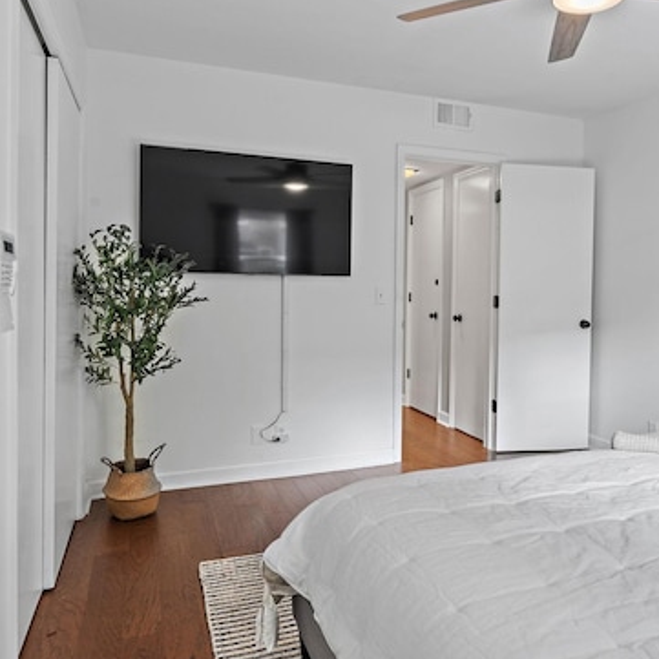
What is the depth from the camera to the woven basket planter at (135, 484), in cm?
290.2
